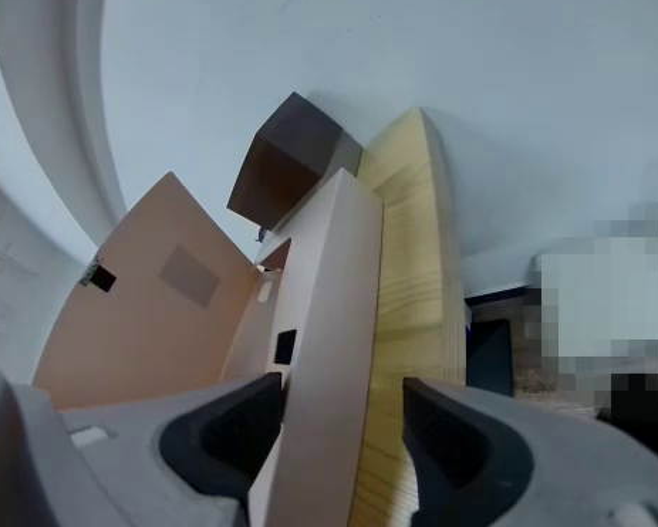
Estimate the real-world distance between point 277,459 and point 179,125. (in cm)
56.8 cm.
Is point 303,78 nearer than 50 cm to the camera or not? Reply YES or NO.
YES.
For this image, determine the depth of point 515,381. (in cm)
49.7 cm.
What is the distance between the camera and point 456,131 (cm)?
27.0 cm.
